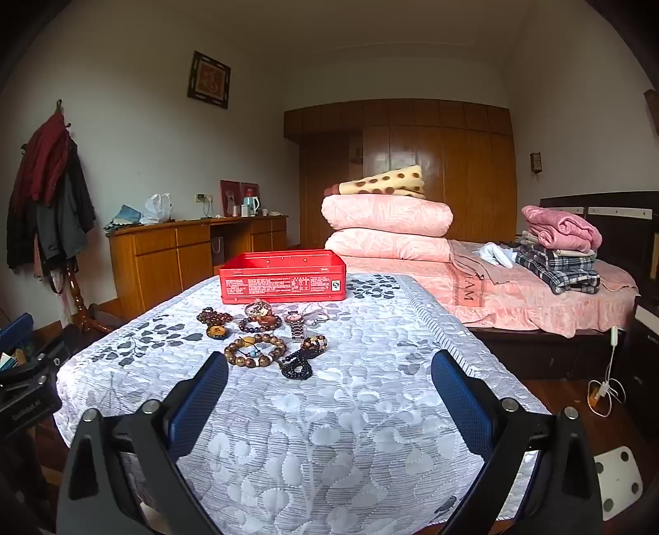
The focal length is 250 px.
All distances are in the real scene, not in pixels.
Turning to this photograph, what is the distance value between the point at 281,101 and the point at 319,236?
2.60 m

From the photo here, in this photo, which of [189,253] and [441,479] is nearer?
[441,479]

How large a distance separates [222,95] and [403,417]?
3.46 meters

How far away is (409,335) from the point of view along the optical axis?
1.117 ft

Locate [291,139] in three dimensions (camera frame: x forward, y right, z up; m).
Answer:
(3.953, -0.678, 2.503)

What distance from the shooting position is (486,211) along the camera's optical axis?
3067 millimetres

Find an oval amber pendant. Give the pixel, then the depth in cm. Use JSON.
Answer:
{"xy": [217, 333], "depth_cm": 32.8}

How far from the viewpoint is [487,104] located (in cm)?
260.2

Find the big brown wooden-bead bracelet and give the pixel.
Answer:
(255, 350)

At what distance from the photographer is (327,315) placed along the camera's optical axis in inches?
16.49

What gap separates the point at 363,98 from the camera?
3.23m

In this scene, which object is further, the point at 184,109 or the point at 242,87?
the point at 242,87

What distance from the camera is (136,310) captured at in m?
1.44

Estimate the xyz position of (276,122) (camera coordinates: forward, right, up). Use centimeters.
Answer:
(353.6, -87.1, 260.7)

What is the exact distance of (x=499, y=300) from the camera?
860mm

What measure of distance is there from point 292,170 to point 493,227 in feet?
11.36

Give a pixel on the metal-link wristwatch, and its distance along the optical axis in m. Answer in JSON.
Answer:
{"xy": [295, 325], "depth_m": 0.368}

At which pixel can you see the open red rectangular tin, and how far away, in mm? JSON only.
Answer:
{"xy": [283, 276], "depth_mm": 465}

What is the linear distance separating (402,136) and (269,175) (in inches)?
82.20

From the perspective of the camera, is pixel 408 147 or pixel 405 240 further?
pixel 408 147

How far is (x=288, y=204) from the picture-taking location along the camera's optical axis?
13.649 ft
